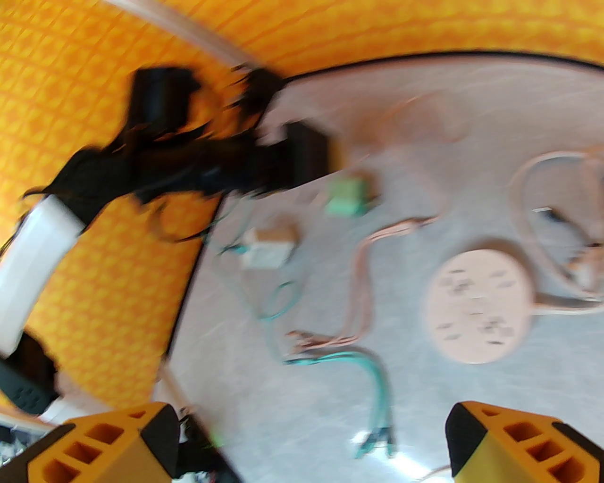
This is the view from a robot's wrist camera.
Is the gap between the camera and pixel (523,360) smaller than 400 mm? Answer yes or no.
Yes.
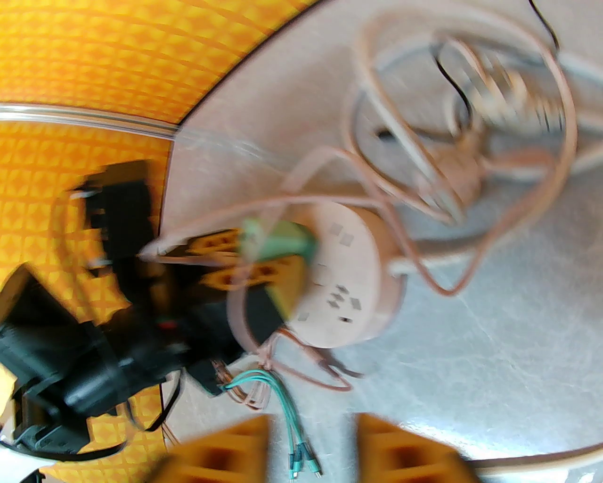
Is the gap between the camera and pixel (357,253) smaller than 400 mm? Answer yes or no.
Yes.
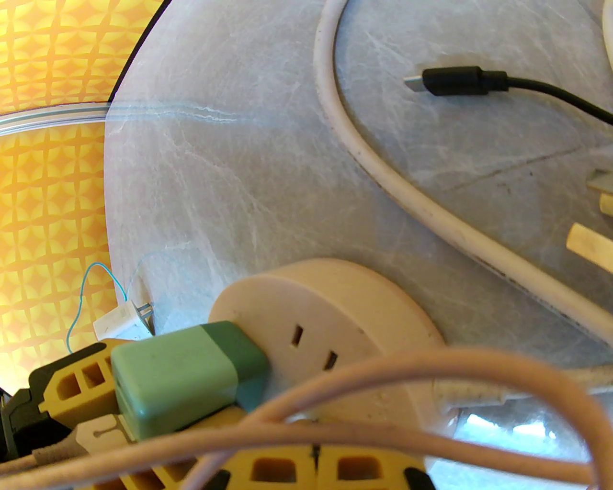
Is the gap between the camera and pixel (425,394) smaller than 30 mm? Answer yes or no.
No.
